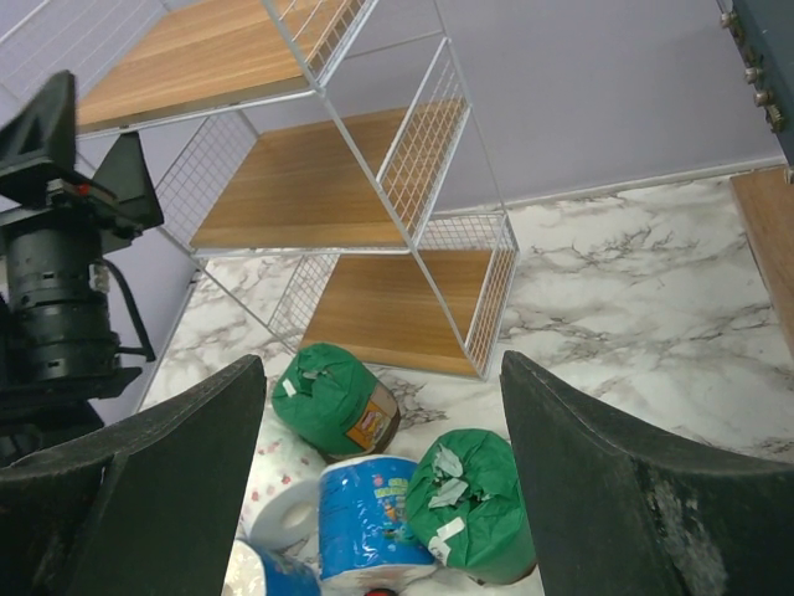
Stitching this image onto the left end of a panorama, would the top tier seen at x=216, y=52 sit nearer the stitch line than the far edge?
a: yes
b: no
b
Would moving the blue roll seen at x=370, y=549 a bit to the right, as the camera sees it, bring it sideways closer to the top tier seen at x=216, y=52?
a: no
b: yes
a
